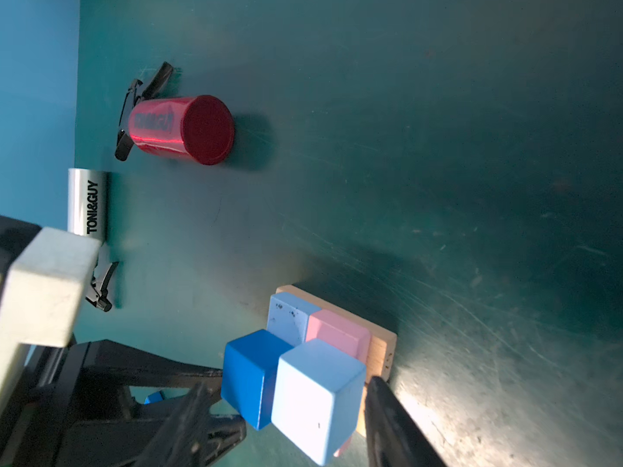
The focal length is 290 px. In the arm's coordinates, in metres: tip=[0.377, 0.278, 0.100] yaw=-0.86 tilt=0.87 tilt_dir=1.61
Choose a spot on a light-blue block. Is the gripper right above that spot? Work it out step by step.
Light-blue block: at (321, 378)
Where the gripper would land: (275, 395)
Offset right in the picture ≈ -0.004 m
Offset up in the picture ≈ -0.007 m (measured in the arm's xy plane; from this camera angle, the point appears above the landing spot)
Picture right, in the arm's axes = (cos(yaw), sin(yaw)) = (cos(-0.86), sin(-0.86)) = (0.652, -0.758)
Picture up, in the arm's axes = (-sin(yaw), cos(yaw)) = (0.758, 0.652)
Move = offset right × picture right + offset up × picture up = -0.004 × (0.652, -0.758) + (-0.007) × (0.758, 0.652) = (-0.008, -0.002) m
Goal = tip + move = (0.377, 0.278) + (-0.008, -0.002) = (0.369, 0.276) m
Distance to move = √((-0.008)² + (-0.002)²) = 0.008 m
Lined up (within 0.02 m)? 0.008 < 0.02, so yes
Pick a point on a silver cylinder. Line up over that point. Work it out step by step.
Silver cylinder: at (86, 180)
Where the gripper would land: (275, 395)
Offset right in the picture ≈ -0.402 m
Offset up in the picture ≈ 0.122 m
Picture right, in the arm's axes = (cos(yaw), sin(yaw)) = (cos(-0.86), sin(-0.86)) = (0.652, -0.758)
Picture up, in the arm's axes = (-sin(yaw), cos(yaw)) = (0.758, 0.652)
Move = offset right × picture right + offset up × picture up = -0.402 × (0.652, -0.758) + 0.122 × (0.758, 0.652) = (-0.170, 0.384) m
Goal = tip + move = (0.377, 0.278) + (-0.170, 0.384) = (0.207, 0.662) m
Distance to move = √((-0.170)² + 0.384²) = 0.420 m
Lined up before moving (within 0.02 m)? 0.420 ≥ 0.02, so no
